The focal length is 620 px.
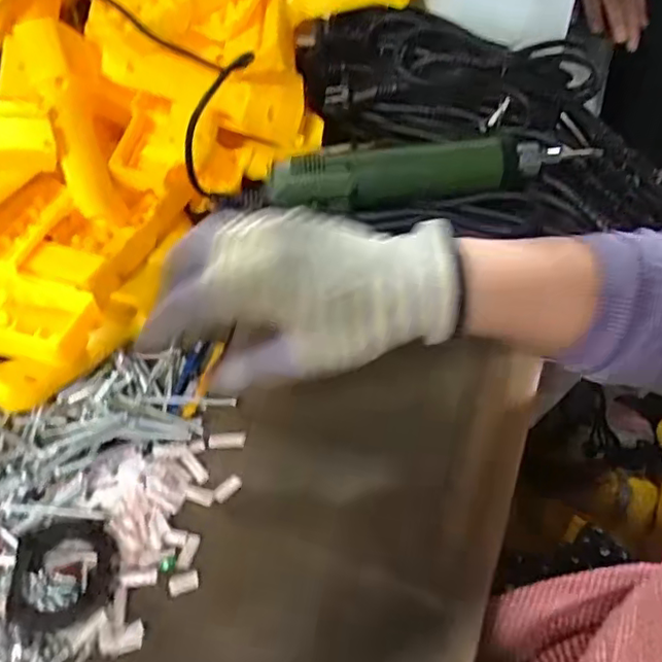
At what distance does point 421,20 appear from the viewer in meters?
0.48

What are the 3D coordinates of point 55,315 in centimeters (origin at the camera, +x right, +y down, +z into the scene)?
(-17.6, -1.0, 40.4)

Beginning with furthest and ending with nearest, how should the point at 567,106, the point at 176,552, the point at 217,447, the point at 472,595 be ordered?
the point at 567,106, the point at 217,447, the point at 176,552, the point at 472,595

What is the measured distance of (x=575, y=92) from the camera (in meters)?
0.51

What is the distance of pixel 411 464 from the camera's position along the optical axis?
1.225 feet

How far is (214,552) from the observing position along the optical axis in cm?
35.4

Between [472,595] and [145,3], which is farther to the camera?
[145,3]

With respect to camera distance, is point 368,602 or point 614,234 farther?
point 614,234

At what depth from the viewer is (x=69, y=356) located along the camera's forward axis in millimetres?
382

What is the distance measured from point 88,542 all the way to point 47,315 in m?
0.14

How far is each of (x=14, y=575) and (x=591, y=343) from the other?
33.9 centimetres

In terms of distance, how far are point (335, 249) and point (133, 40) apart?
0.841ft

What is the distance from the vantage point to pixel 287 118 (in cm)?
49.7

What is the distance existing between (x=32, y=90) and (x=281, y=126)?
18.1cm

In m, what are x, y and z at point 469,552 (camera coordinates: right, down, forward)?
(0.074, 0.118, 0.330)

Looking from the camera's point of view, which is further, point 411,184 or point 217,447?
point 411,184

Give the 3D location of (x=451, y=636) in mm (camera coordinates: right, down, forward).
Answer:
(60, 152, 308)

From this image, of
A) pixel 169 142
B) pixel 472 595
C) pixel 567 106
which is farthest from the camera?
pixel 567 106

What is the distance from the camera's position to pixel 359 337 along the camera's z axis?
30.9 centimetres

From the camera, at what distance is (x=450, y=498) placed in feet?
1.15

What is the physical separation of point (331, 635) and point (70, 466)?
18.3 centimetres

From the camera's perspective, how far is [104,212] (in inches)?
18.14

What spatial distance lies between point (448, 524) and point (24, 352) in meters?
0.27
